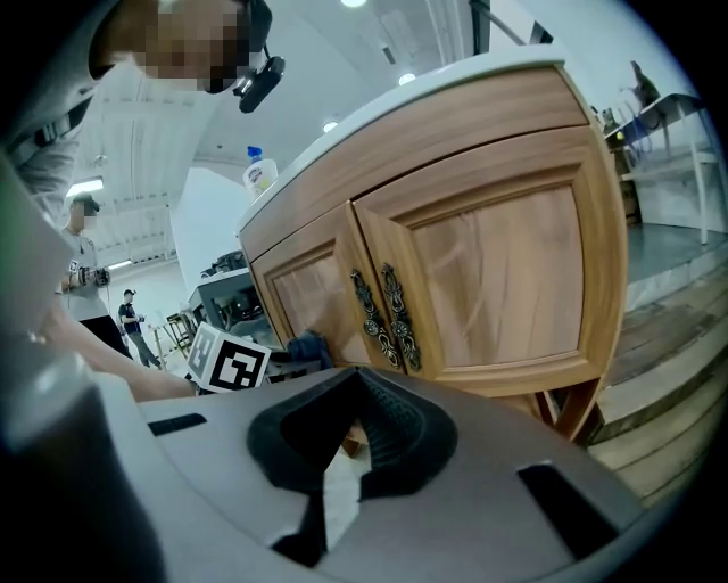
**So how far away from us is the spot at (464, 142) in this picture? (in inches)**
4.6

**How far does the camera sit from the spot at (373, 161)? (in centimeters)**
16.1

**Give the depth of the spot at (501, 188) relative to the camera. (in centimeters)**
11.7

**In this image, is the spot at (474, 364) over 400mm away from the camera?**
no

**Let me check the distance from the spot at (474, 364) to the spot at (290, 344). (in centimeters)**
27.8

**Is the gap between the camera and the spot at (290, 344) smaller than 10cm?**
no

